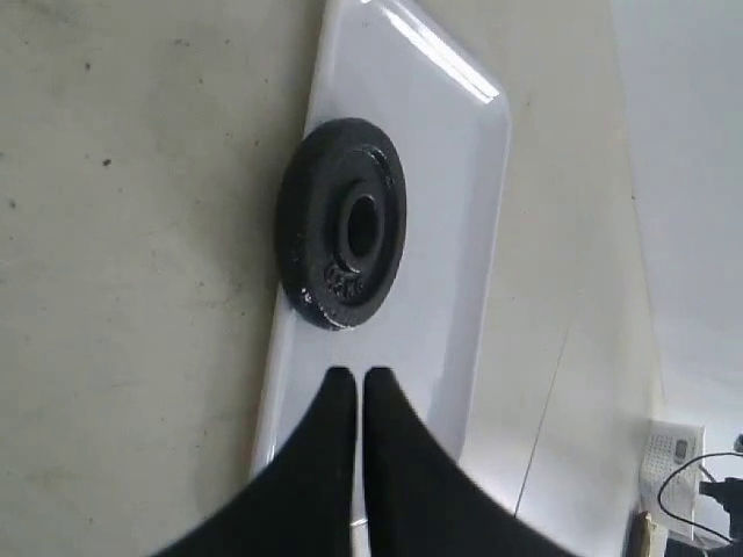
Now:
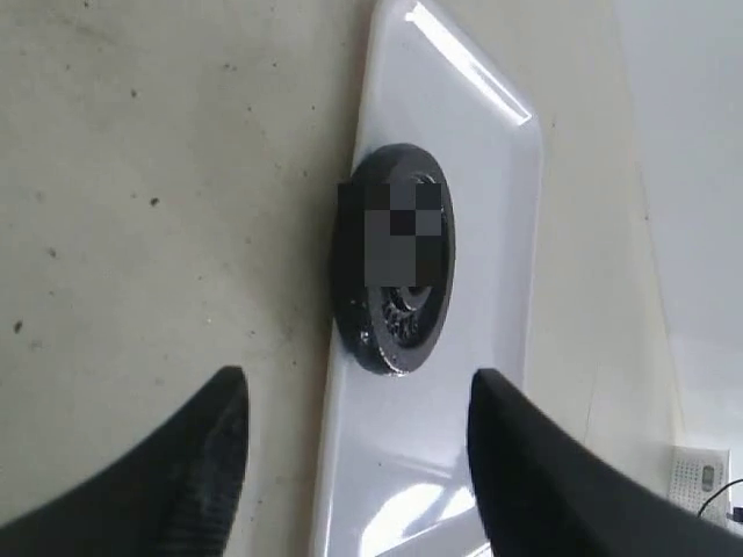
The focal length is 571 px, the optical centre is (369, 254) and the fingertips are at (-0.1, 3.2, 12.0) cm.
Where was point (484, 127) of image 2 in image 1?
[448, 104]
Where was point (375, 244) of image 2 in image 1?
[316, 209]
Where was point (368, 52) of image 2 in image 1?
[322, 30]
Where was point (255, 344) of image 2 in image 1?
[204, 294]
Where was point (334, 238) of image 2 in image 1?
[279, 202]
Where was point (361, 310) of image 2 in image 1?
[301, 268]
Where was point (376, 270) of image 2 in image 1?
[316, 233]
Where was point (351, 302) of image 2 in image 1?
[293, 261]
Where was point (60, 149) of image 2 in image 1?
[19, 113]
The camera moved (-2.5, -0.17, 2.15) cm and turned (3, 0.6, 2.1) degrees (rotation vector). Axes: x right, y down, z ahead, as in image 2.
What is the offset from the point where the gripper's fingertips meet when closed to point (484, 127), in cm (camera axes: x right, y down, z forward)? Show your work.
Match in image 1: (448, 104)
Lens distortion: small
Corrected for the turn = (448, 104) rotated by (-3, -0.6, -2.1) degrees = (436, 133)
Disparity in x = 436 - 484 = -48 px
Pixels from centre = 436 - 369 = 67 px
Depth = (focal length * move right - pixels from centre * move ahead) / disparity = (571 * (-2.5) - 67 * 2.15) / (-48) = (-1427.5 - 144.05) / (-48) = -1571.55 / (-48) = 32.7 cm
Right of the camera = (x - centre x) * depth / focal length = (484 - 369) * 32.7 / 571 = 6.6 cm
Down from the camera = (y - centre y) * depth / focal length = (127 - 254) * 32.7 / 571 = -7.3 cm
From the fingertips = (right, down, depth) - fingertips = (6.6, -7.3, 32.7) - (-0.1, 3.2, 12.0) = (6.7, -10.5, 20.7) cm
Between the fingers? no
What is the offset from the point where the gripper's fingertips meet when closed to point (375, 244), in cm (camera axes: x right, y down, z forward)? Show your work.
Match in image 1: (316, 209)
Lens distortion: small
Corrected for the turn = (316, 209) rotated by (-3, -0.6, -2.1) degrees = (309, 241)
Disparity in x = 309 - 375 = -66 px
Pixels from centre = 309 - 369 = -60 px
Depth = (focal length * move right - pixels from centre * move ahead) / disparity = (571 * (-2.5) - (-60) * 2.15) / (-66) = (-1427.5 - (-129)) / (-66) = -1298.5 / (-66) = 19.7 cm
Right of the camera = (x - centre x) * depth / focal length = (375 - 369) * 19.7 / 571 = 0.2 cm
Down from the camera = (y - centre y) * depth / focal length = (244 - 254) * 19.7 / 571 = -0.3 cm
From the fingertips = (right, down, depth) - fingertips = (0.2, -0.3, 19.7) - (-0.1, 3.2, 12.0) = (0.3, -3.5, 7.7) cm
Between the fingers? no
